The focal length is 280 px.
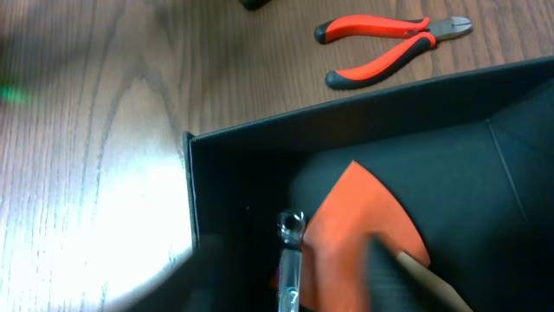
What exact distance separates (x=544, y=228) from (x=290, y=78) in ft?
0.598

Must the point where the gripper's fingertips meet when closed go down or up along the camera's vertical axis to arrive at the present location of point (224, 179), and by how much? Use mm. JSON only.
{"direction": "up", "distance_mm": 20}

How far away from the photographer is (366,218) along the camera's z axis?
17.3 centimetres

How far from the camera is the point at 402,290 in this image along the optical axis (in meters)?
0.073

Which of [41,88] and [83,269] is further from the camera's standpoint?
[41,88]

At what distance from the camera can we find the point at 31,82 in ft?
0.827

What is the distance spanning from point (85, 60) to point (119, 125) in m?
0.076

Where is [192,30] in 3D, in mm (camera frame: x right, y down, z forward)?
(-70, -105, 238)

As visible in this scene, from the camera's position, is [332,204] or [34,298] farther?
[34,298]

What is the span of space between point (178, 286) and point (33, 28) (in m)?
0.321

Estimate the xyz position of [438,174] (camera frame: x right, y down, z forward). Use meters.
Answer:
(0.108, 0.013, 0.183)

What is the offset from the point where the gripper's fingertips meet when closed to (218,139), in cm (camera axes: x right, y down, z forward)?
(-2.7, -4.2, 4.2)

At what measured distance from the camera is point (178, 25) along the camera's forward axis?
24.2 cm

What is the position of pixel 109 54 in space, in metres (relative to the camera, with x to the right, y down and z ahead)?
(-0.145, -0.089, 0.246)

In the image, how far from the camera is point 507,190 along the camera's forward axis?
174 millimetres

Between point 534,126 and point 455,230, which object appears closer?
point 534,126

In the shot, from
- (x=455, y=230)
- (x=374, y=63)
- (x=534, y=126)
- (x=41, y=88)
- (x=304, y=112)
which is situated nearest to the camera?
(x=304, y=112)

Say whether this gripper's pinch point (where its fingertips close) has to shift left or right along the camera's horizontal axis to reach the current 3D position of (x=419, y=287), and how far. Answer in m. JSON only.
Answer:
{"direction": "right", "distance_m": 0.035}

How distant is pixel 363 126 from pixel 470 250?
0.338ft

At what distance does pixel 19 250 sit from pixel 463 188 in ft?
1.071

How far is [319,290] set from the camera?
0.546ft

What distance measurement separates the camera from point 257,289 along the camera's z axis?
7.08 inches

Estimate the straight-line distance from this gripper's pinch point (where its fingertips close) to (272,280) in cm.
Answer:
9.8

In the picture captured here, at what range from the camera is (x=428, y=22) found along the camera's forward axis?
0.200 metres

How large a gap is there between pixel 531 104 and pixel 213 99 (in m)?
0.199

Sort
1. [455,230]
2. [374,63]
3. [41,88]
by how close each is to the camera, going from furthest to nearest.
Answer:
[41,88] > [374,63] > [455,230]

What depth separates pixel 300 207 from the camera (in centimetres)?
19.0
